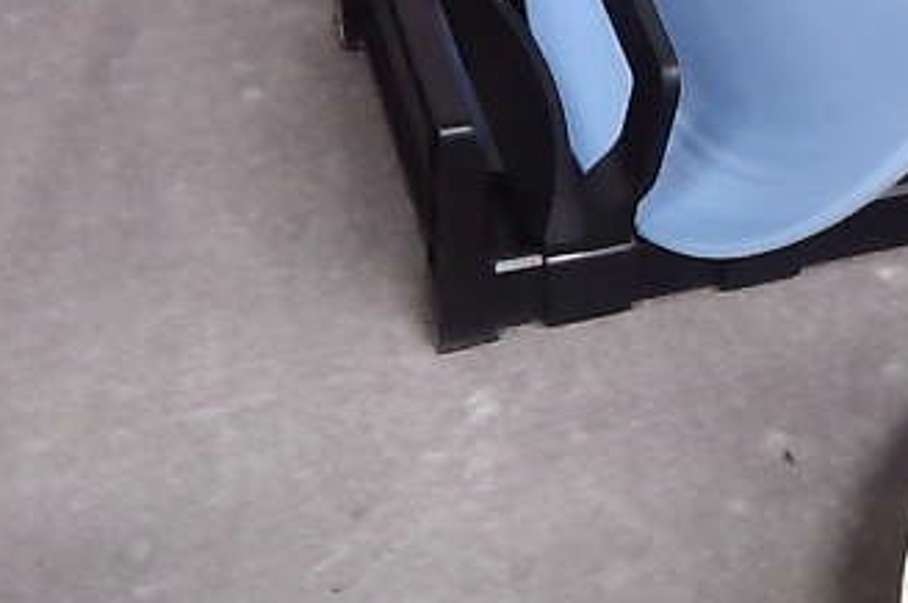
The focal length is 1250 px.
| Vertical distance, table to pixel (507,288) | 16 millimetres |
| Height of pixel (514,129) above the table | 22 millimetres |
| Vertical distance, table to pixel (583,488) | 0 millimetres |
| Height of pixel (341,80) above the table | 0 millimetres |
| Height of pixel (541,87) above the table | 27 millimetres |
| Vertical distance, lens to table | 281 millimetres |
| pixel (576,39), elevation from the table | 26 millimetres |
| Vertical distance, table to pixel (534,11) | 24 millimetres |
